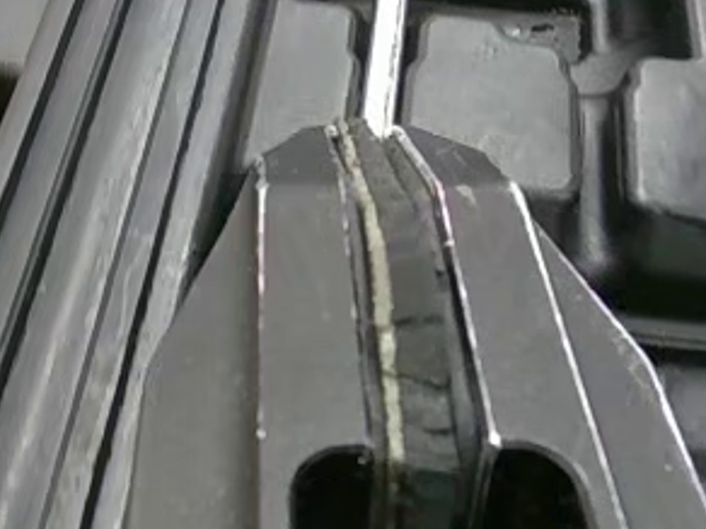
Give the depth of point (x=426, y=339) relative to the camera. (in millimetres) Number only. 62
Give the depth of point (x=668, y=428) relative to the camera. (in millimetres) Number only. 60
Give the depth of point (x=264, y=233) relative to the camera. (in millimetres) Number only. 69
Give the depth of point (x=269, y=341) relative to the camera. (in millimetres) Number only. 62
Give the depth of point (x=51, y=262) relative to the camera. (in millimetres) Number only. 98
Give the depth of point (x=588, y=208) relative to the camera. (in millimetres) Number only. 110
